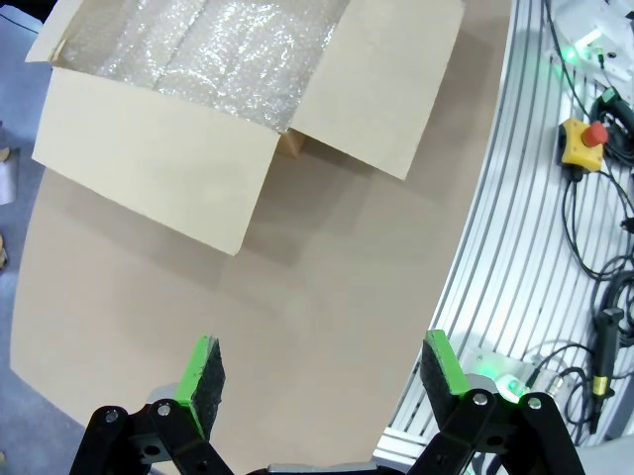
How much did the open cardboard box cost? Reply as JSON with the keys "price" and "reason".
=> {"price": null, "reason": "The photo doesn't show what the box cost, so I can't tell."}
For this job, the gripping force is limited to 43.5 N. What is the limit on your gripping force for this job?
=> My gripping force is limited to 43.5 N.
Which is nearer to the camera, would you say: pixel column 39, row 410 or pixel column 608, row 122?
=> Pixel column 608, row 122
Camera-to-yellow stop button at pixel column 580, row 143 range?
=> 484 mm
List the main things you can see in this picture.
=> open cardboard box, bubble wrap, gripper fingers, cables, red and yellow button, ridged metal surface
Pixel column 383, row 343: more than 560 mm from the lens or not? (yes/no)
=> No
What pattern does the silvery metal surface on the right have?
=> It has long parallel grooves running along it.
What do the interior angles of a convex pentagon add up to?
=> The interior angles of a convex pentagon add up to 540 degrees.
